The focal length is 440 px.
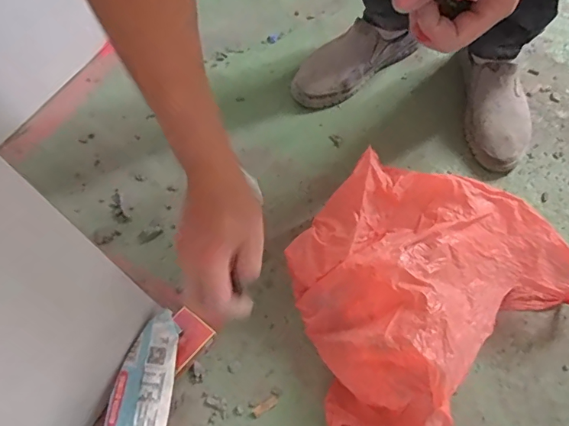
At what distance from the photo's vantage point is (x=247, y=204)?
0.446 metres

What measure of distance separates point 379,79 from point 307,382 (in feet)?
1.757

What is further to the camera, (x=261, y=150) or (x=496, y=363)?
(x=261, y=150)

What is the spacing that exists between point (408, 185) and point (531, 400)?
31.1 centimetres

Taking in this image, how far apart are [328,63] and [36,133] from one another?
48.3cm

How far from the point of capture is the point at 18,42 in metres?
0.747

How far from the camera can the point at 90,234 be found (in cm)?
66.4

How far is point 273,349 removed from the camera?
568 millimetres

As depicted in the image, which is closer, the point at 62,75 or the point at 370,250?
the point at 370,250

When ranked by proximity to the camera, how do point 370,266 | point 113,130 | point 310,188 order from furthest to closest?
point 113,130
point 310,188
point 370,266

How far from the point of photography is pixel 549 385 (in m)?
0.513

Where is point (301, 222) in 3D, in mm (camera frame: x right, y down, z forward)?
(27, 16, 650)

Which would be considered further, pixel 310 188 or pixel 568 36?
pixel 568 36

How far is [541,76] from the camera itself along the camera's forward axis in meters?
0.766

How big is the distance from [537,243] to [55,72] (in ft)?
2.630

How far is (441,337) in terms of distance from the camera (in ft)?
1.462

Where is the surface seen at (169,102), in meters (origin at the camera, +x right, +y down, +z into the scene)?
(-0.096, -0.093, 0.400)

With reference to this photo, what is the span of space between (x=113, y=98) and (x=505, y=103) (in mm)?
647

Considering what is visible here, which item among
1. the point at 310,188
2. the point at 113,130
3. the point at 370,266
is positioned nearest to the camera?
the point at 370,266

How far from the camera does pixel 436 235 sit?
505 mm

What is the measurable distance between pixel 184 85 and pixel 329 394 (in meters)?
0.373

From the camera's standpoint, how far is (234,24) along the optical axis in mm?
862

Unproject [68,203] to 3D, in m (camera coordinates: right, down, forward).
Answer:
(-0.317, -0.011, 0.696)
